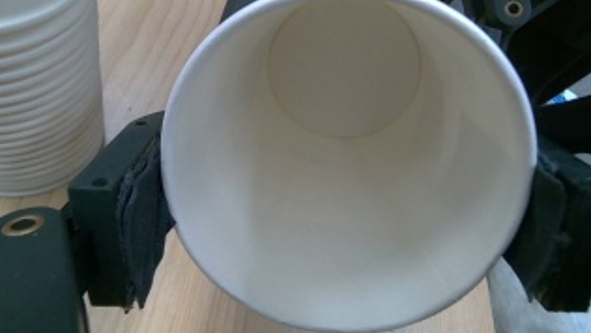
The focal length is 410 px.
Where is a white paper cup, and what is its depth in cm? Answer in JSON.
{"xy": [348, 144], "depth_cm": 15.1}
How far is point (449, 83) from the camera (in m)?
0.104
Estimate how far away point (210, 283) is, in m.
0.187
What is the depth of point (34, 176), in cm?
17.5
